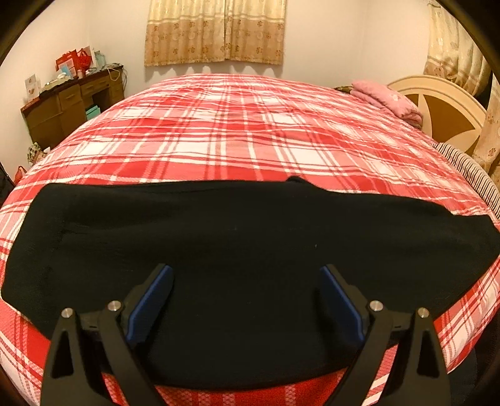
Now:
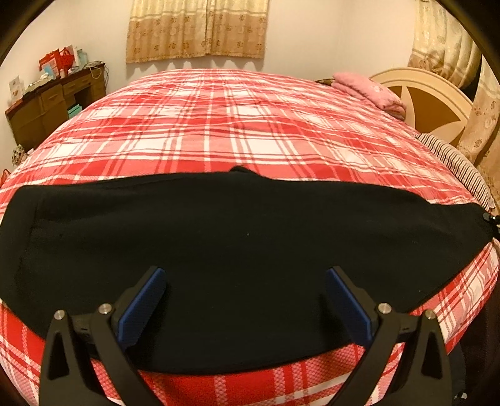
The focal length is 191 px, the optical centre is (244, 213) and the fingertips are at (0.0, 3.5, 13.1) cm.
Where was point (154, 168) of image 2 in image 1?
[202, 173]
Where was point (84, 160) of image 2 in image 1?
[118, 160]
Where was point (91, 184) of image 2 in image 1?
[130, 186]
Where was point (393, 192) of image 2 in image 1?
[418, 203]
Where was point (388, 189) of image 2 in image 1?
[416, 200]
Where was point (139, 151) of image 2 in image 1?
[182, 153]
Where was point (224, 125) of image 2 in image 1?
[265, 132]
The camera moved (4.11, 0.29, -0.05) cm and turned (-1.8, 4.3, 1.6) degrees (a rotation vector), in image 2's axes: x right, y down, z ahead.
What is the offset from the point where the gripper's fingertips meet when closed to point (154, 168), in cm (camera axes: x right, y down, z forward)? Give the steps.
In image 1: (202, 173)
Lens distortion: too large to triangulate
Depth by eye ≈ 19.5 cm
Right of the camera ≈ -10.1 cm
Down from the camera ≈ -5.0 cm
Offset = (right, down, depth) − fingertips = (-10.1, -5.0, 19.5) − (0.0, 3.5, 13.1) = (-10.1, -8.5, 6.4) cm
Is that point where the fingertips would close? no
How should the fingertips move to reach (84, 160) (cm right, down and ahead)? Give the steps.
In image 1: (118, 160)
Lens distortion: too large to triangulate
Depth by eye ≈ 18.2 cm
Right of the camera ≈ -21.4 cm
Down from the camera ≈ -7.0 cm
Offset = (right, down, depth) − fingertips = (-21.4, -7.0, 18.2) − (0.0, 3.5, 13.1) = (-21.4, -10.5, 5.1) cm
Is that point where the fingertips would close? no
